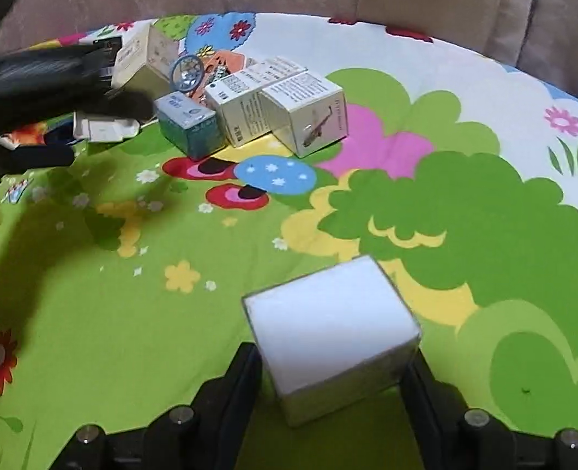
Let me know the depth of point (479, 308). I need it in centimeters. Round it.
roughly 13 cm

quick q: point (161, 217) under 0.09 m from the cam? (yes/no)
no

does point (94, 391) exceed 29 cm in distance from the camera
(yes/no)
no

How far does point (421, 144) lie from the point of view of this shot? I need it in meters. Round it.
roughly 0.20 m

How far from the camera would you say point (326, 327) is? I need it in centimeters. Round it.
roughly 9 cm

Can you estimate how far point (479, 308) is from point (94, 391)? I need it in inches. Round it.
roughly 7 in

